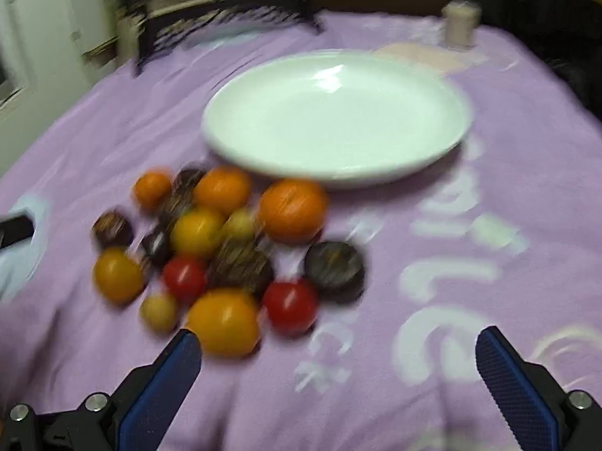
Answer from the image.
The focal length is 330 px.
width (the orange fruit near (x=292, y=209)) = 45 millimeters.
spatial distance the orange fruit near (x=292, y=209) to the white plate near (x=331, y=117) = 157 millimeters.
